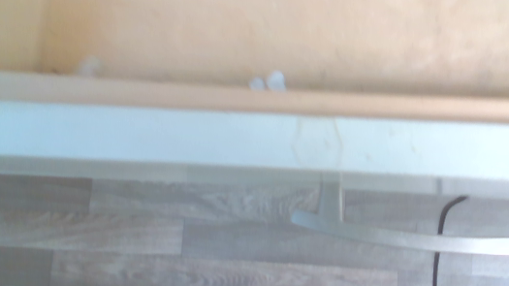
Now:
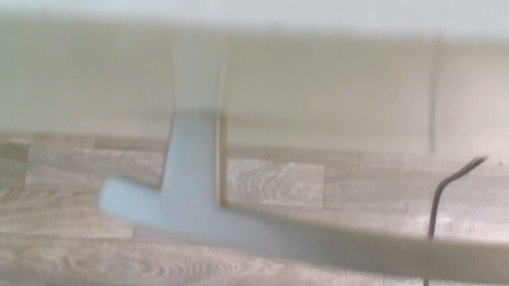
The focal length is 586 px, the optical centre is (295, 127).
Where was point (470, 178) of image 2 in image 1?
[471, 200]
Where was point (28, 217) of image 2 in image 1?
[92, 236]
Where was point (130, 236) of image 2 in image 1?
[179, 252]
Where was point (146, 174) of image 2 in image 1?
[192, 198]
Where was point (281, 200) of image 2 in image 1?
hidden
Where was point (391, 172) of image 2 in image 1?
[402, 195]
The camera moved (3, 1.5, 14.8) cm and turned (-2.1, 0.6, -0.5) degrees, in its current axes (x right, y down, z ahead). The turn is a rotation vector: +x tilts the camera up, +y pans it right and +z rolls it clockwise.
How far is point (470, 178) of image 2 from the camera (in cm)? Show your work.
Same point in image 1: (471, 200)
Lens distortion: small
With the camera's turn undone = (471, 200) rotated by (2.1, -0.6, 0.5) degrees = (463, 180)
Disparity in x = 463 - 470 = -7 px, too small to triangulate
Depth by eye: about 87.2 cm
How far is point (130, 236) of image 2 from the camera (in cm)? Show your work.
Same point in image 1: (179, 252)
Lens distortion: small
With the camera's turn undone = (179, 252) rotated by (2.1, -0.6, 0.5) degrees = (172, 229)
Disparity in x = 172 - 130 = 42 px
Pixels from centre = 172 - 295 = -123 px
Depth = (focal length * move right - pixels from centre * move ahead) / disparity = (586 * 3 - (-123) * 14.8) / 42 = (1758 - (-1820.4)) / 42 = 3578.4 / 42 = 85.2 cm
